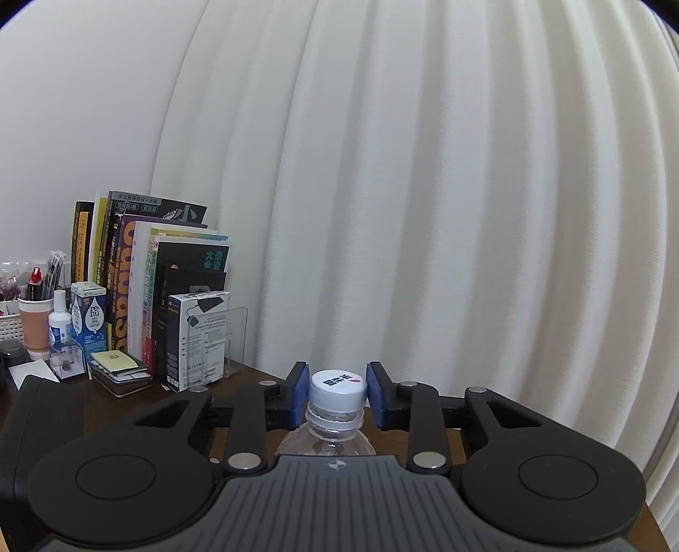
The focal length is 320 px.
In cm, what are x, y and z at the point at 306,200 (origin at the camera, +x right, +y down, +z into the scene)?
(-6.2, -16.8, 54.2)

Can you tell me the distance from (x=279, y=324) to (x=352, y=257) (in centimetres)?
18.4

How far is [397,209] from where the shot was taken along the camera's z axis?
0.508 m

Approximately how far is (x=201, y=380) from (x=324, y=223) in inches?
13.22

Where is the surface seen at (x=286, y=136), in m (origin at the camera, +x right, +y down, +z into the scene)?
(-0.100, -0.291, 0.524)

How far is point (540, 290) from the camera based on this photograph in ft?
1.452

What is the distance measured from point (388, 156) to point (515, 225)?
0.777 ft

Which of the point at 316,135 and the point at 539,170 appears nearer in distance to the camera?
the point at 539,170

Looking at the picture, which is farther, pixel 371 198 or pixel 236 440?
pixel 371 198

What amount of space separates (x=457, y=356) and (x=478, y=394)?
445mm

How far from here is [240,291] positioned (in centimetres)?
59.6

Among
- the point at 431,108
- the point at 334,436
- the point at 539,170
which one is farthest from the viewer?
the point at 431,108

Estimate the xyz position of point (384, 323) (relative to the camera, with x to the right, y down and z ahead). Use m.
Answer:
(0.075, 0.049, 0.545)

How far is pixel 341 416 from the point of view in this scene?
128 millimetres

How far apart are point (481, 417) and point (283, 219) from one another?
0.519 m

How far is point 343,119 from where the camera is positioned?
1.675 ft

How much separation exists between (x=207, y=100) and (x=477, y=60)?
589 mm

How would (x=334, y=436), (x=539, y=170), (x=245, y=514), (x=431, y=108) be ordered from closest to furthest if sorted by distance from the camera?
1. (x=245, y=514)
2. (x=334, y=436)
3. (x=539, y=170)
4. (x=431, y=108)

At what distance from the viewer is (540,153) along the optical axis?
0.404 m

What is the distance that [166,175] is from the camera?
673mm

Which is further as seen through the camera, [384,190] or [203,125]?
[203,125]

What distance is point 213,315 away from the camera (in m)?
0.454

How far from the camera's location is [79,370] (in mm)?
364
